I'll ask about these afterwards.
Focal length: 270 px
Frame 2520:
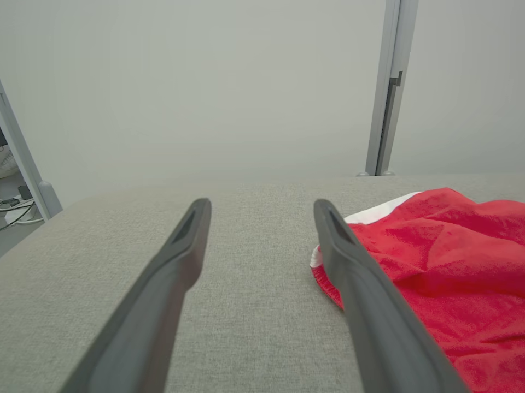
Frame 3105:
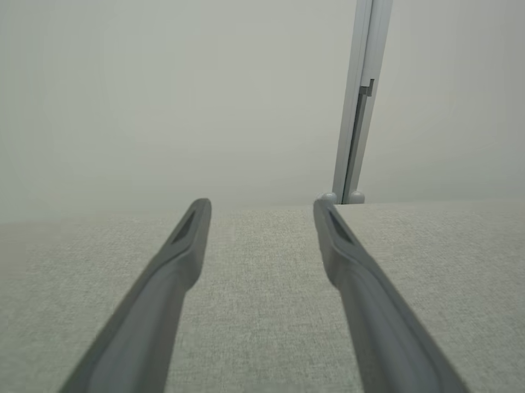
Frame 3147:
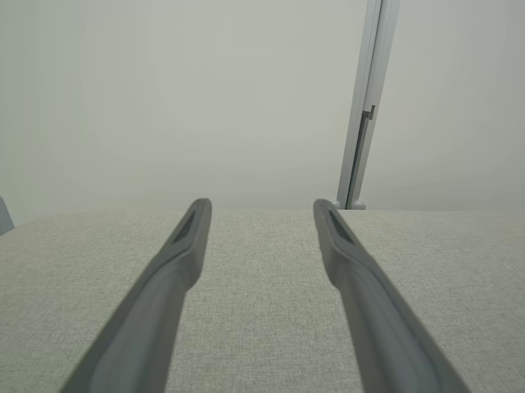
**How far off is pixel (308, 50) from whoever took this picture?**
about 59.7 centimetres

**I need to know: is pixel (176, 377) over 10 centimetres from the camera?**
yes

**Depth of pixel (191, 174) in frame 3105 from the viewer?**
about 63.8 centimetres

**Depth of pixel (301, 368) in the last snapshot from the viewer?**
about 21.0 centimetres

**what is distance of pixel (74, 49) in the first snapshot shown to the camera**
about 66.1 centimetres

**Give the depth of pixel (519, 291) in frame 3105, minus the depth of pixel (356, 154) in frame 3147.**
-51.3 centimetres

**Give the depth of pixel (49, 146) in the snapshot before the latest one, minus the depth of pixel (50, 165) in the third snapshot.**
-14.6 centimetres

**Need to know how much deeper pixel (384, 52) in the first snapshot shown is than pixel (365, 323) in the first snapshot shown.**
about 54.6 centimetres

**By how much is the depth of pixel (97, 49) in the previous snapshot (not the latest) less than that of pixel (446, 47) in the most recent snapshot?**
7.7 centimetres

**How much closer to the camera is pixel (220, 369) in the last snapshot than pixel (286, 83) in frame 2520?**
45.0 centimetres

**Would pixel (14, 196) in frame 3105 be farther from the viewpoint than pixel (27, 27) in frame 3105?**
yes

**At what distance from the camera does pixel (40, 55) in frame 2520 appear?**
about 67.3 centimetres

